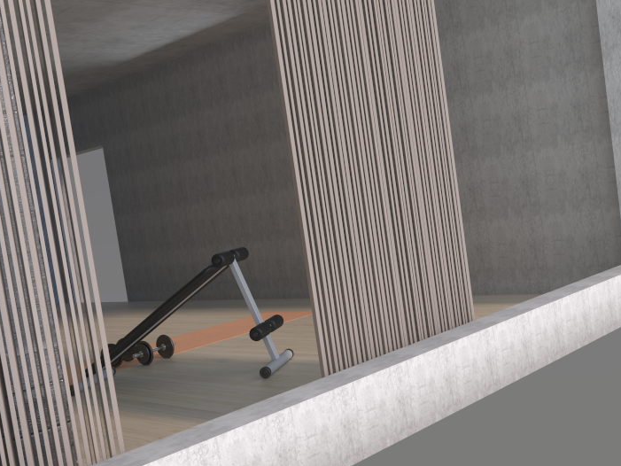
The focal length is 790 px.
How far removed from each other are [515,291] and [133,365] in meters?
3.00

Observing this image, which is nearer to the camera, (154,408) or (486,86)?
(154,408)

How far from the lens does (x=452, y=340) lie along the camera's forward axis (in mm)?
3513

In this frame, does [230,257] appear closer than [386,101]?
No

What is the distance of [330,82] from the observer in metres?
3.36

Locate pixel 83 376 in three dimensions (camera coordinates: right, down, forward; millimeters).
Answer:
(-707, 450, 2488)

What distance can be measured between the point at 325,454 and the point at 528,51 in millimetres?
4031

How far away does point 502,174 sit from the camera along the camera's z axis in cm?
618

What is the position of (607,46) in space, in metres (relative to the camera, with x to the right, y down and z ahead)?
(1.96, -1.23, 5.13)

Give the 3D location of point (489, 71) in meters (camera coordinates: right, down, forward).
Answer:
(1.41, -1.27, 6.14)

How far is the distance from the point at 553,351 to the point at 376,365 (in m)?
1.33

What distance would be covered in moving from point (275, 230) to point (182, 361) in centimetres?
293

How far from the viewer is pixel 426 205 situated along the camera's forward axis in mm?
3761

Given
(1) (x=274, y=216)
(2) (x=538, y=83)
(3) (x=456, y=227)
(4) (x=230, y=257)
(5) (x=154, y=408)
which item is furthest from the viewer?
(1) (x=274, y=216)

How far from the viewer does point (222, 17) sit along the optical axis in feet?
24.3

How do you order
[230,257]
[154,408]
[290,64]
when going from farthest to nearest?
[230,257] > [154,408] > [290,64]

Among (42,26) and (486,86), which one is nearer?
(42,26)

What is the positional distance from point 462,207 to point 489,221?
0.90 feet

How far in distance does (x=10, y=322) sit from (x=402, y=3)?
2335 mm

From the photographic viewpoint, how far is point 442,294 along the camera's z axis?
12.5 feet

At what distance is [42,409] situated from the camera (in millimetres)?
2389

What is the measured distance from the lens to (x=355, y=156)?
3.43 m

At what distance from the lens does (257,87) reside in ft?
26.6
